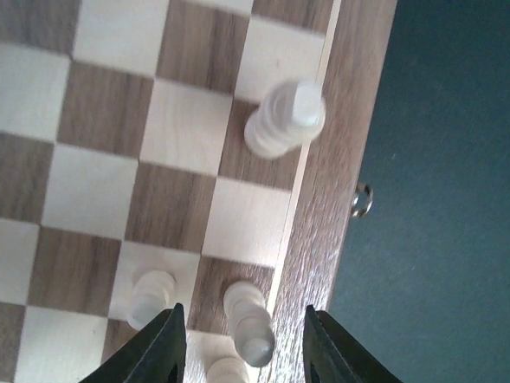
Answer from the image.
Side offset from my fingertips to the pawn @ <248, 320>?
Right by 0.1 centimetres
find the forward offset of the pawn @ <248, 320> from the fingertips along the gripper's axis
0.7 centimetres
